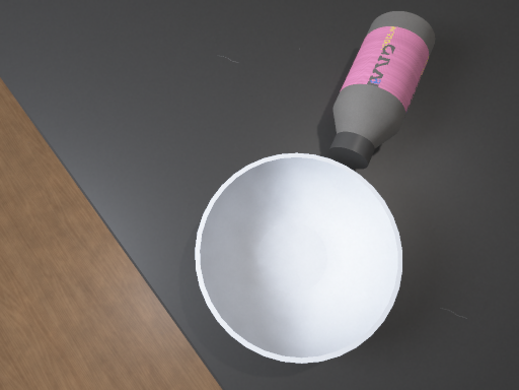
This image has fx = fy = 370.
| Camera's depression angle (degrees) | 75 deg |
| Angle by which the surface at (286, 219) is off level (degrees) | 5 deg |
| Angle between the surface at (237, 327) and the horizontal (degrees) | 70 deg |
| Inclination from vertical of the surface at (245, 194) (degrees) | 31 deg |
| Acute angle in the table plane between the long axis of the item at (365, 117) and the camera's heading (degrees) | 22 deg |
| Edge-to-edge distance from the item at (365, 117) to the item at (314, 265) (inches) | 0.6in |
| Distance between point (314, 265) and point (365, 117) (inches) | 4.4in |
